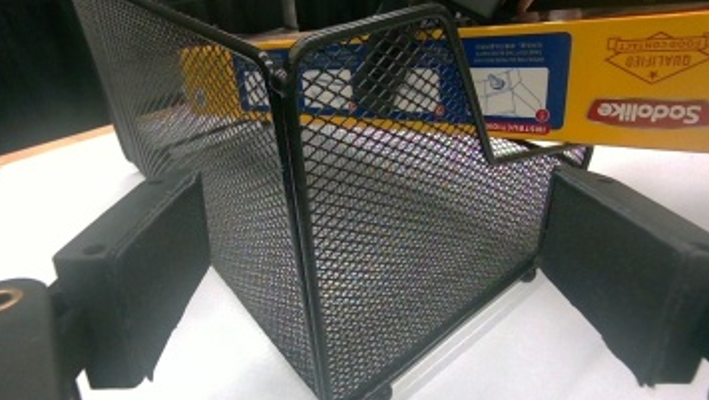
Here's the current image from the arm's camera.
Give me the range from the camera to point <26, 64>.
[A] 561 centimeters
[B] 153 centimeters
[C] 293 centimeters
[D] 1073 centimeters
B
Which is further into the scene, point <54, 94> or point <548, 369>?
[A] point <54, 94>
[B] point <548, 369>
A
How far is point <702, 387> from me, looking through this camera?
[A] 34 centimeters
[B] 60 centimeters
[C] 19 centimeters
C
